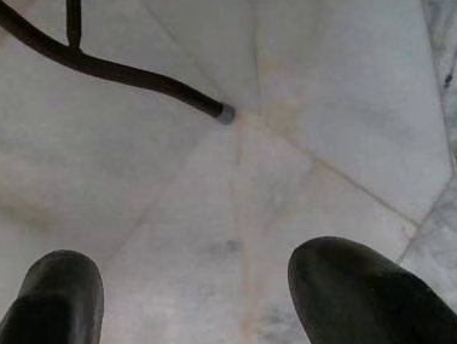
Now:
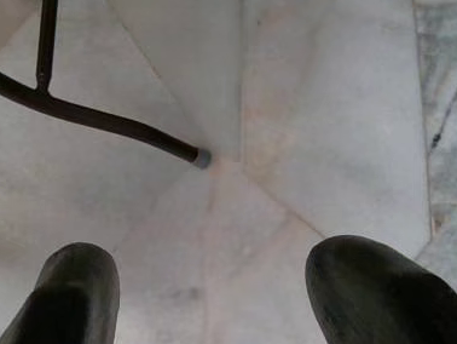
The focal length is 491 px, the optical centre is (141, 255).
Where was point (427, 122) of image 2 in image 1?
[438, 64]
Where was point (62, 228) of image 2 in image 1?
[94, 193]
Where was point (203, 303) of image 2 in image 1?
[241, 254]
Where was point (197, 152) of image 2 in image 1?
[222, 107]
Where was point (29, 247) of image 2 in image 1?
[63, 215]
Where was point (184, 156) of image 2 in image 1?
[209, 112]
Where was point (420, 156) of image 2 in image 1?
[434, 97]
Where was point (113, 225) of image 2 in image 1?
[144, 186]
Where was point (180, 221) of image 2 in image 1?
[210, 176]
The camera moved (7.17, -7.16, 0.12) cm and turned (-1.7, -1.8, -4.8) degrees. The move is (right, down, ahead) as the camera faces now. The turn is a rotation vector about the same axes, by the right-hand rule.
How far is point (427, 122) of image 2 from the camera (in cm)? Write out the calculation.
In image 1: (438, 64)
Lens distortion: small
Corrected for the turn = (438, 64) rotated by (1.7, 1.8, 4.8) degrees = (479, 70)
Disparity in x = 479 - 427 = 52 px
Pixels from centre = 479 - 141 = 338 px
Depth = (focal length * move right - pixels from centre * move ahead) / disparity = (491 * 7.17 - 338 * 0.12) / 52 = (3520.47 - 40.56) / 52 = 3479.91 / 52 = 66.9 cm
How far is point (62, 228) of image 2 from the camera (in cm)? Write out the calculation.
In image 1: (94, 193)
Lens distortion: small
Corrected for the turn = (94, 193) rotated by (1.7, 1.8, 4.8) degrees = (115, 175)
Disparity in x = 115 - 62 = 53 px
Pixels from centre = 115 - 141 = -26 px
Depth = (focal length * move right - pixels from centre * move ahead) / disparity = (491 * 7.17 - (-26) * 0.12) / 53 = (3520.47 - (-3.12)) / 53 = 3523.59 / 53 = 66.5 cm
